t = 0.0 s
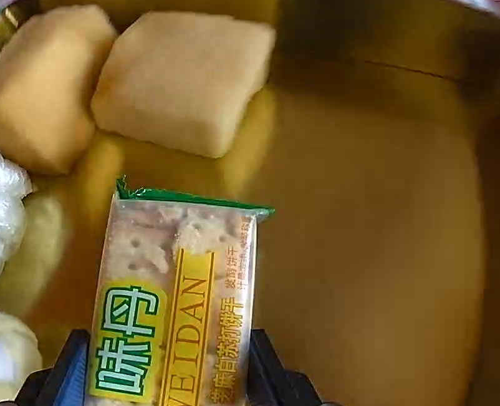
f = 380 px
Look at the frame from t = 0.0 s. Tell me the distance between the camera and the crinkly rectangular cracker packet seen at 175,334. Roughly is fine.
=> Around 102 millimetres
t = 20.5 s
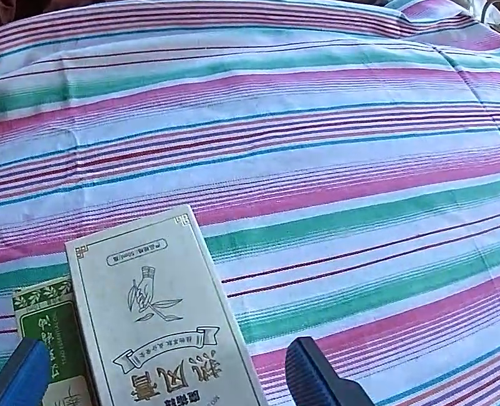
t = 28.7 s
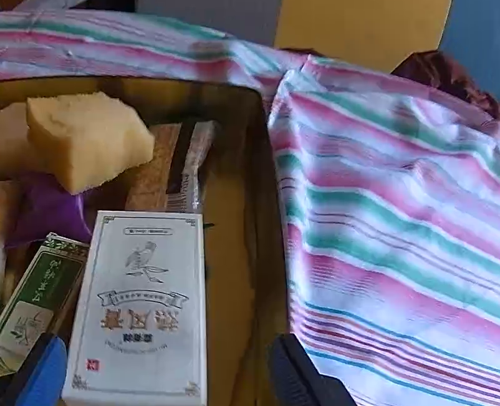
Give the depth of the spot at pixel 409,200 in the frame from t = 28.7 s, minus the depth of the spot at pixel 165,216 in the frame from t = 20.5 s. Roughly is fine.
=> 161 millimetres
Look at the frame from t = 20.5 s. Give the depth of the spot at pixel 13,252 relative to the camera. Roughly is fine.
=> Around 177 millimetres
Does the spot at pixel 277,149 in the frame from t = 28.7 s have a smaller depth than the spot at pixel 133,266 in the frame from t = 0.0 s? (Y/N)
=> N
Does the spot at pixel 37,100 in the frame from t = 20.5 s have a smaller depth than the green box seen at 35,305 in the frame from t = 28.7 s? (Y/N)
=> N
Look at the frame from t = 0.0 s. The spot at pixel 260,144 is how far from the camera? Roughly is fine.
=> Around 173 millimetres
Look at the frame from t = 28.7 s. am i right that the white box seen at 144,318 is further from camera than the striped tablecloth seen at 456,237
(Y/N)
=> N
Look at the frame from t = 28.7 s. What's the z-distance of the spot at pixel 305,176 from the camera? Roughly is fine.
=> Around 296 millimetres
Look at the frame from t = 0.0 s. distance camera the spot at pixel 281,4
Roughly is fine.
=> Around 163 millimetres
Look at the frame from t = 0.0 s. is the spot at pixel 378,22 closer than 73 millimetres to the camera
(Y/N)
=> N
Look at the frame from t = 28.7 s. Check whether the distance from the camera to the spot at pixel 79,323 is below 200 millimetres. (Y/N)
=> Y
